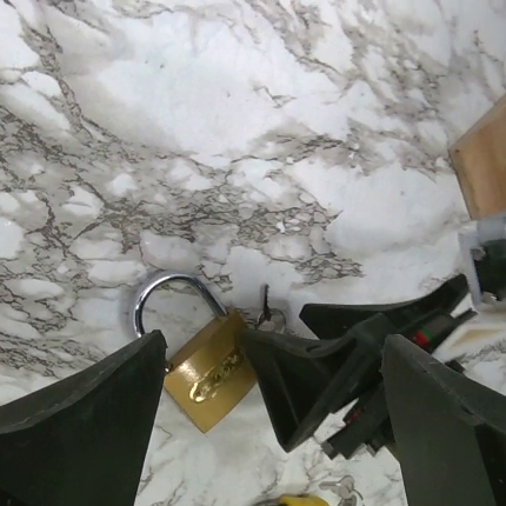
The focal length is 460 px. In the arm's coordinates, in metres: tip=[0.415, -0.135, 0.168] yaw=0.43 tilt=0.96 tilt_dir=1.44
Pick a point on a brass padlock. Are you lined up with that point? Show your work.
Brass padlock: pixel (208, 375)
Spot straight below the gripper: (126, 298)
Gap right in the picture: about 0.043 m
Gap up in the picture: about -0.050 m
Picture right, in the arm's axes = (cos(yaw), sin(yaw)) = (cos(0.43), sin(0.43)) = (0.909, 0.417)
Picture up, in the arm's axes = (-sin(yaw), cos(yaw)) = (-0.417, 0.909)
Move = gap right * picture right + gap up * picture up = 0.043 * (0.909, 0.417) + (-0.050) * (-0.417, 0.909) = (0.060, -0.028) m
New position = tip + move = (0.415, -0.135) + (0.060, -0.028) = (0.475, -0.163) m
Distance to move = sqrt(0.060^2 + (-0.028)^2) = 0.066 m
Lined up (within 0.02 m)? 0.066 >= 0.02, so no
